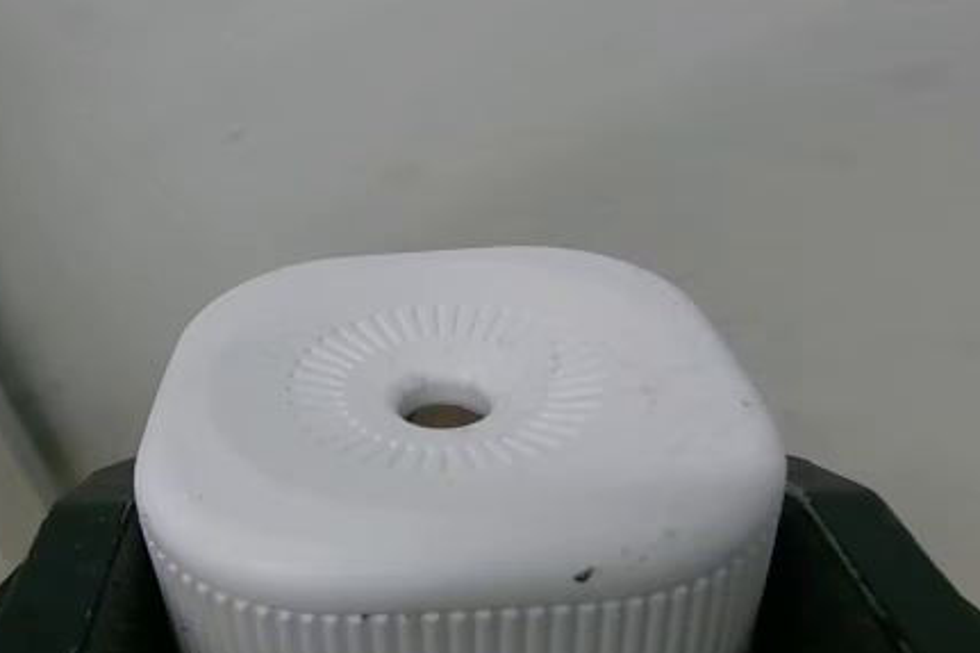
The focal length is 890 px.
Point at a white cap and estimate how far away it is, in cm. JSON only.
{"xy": [464, 640], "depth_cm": 6.3}
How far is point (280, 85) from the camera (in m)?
0.176
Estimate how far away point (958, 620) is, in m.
0.063
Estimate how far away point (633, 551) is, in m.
0.063
